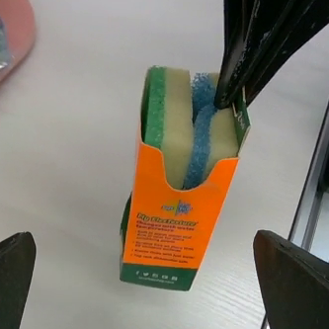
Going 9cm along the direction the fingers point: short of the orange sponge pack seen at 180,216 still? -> No
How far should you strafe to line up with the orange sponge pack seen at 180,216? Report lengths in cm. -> 1.9cm to the right
